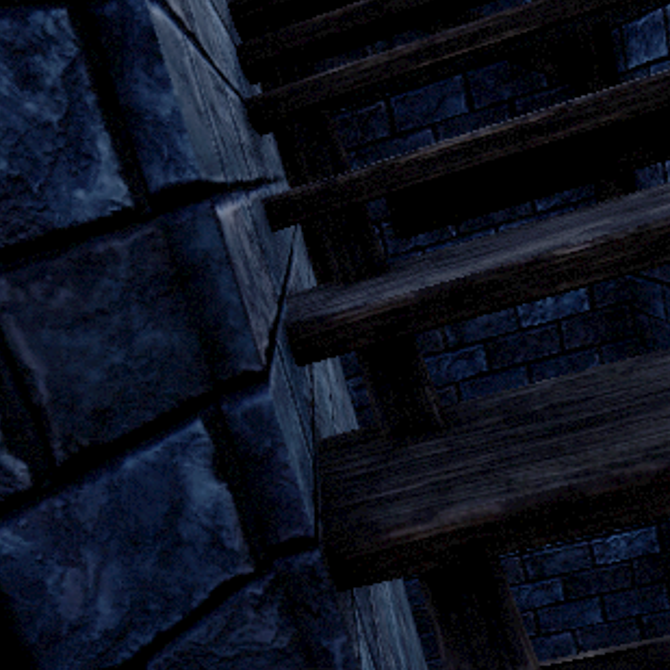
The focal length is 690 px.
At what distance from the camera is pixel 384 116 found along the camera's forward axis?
11.5ft

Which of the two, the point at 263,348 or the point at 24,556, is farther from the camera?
the point at 263,348

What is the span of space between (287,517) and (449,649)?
253 millimetres

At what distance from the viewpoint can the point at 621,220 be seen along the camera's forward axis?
1126 mm

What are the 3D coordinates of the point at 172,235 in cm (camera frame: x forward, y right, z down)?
(65, -16, -9)

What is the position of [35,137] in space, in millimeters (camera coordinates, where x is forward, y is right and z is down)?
(555, -248, -161)

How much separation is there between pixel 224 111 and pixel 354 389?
2.84 m

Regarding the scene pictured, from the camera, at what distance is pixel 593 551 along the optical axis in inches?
161

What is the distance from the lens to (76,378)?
57cm

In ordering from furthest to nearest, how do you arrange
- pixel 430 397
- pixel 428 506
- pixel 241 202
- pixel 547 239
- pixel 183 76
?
pixel 547 239 → pixel 430 397 → pixel 241 202 → pixel 428 506 → pixel 183 76

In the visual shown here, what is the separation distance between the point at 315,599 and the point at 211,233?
0.40m

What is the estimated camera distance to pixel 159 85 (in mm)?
618

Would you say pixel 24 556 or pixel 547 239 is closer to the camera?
pixel 24 556

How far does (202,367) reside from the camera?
0.66m

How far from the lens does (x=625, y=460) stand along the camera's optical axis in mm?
787

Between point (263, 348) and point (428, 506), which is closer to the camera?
point (263, 348)

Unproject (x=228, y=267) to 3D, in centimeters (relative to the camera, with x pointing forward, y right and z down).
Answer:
(65, -10, -6)

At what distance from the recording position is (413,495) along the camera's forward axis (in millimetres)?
829

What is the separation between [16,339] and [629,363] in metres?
0.86

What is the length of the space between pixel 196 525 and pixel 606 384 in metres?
0.63

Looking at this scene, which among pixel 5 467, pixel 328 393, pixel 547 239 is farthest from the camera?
pixel 328 393

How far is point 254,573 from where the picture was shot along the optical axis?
70 centimetres

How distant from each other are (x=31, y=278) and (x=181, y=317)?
146 mm
